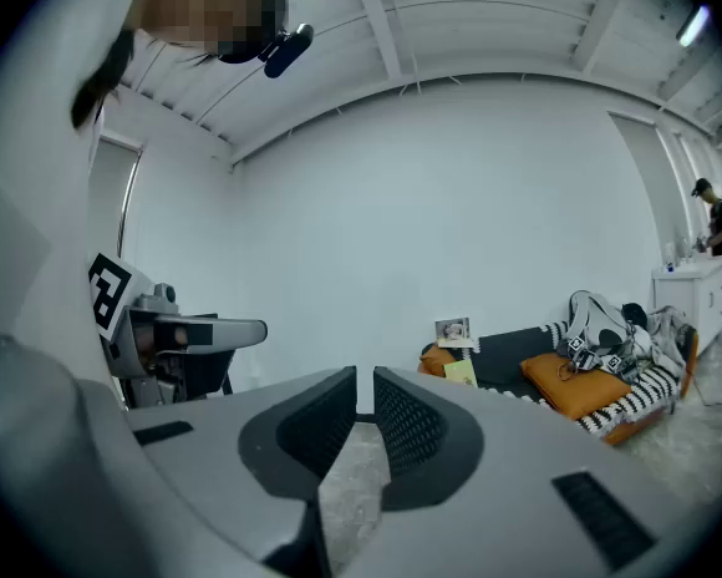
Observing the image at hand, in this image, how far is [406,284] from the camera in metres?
1.240

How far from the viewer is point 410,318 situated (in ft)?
4.052

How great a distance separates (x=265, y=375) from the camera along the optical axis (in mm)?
1715

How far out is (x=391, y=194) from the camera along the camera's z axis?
49.67 inches

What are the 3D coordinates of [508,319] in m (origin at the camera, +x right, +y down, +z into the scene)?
(0.941, 0.203, 1.014)

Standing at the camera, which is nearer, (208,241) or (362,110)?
(362,110)

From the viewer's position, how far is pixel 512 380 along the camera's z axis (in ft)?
2.908

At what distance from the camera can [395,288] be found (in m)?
1.267

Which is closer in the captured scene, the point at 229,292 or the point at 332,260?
the point at 332,260

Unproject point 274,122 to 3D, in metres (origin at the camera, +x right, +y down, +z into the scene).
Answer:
(-0.904, -1.707, 1.443)

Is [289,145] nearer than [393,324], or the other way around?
[393,324]

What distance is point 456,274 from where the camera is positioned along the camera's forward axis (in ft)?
3.705

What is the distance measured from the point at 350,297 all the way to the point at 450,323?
0.711m

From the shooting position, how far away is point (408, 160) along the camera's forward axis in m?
1.208

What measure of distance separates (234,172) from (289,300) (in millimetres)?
1755

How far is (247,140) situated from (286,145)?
521 millimetres

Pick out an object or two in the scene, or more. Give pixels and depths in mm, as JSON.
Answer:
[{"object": "book", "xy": [462, 371], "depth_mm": 893}]

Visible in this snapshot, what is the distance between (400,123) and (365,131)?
0.304 metres
